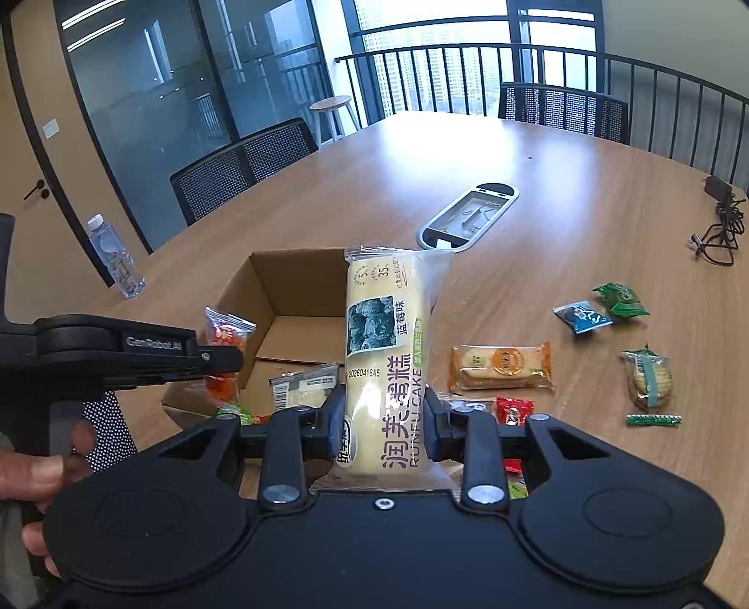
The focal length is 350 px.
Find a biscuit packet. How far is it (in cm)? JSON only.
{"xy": [477, 367], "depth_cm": 31.6}
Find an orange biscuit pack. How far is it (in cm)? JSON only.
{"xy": [224, 328], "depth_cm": 23.6}
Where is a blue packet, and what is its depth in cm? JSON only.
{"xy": [578, 315], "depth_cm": 33.1}
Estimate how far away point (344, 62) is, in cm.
211.4
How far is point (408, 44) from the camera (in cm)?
189.5
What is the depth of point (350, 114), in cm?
214.1
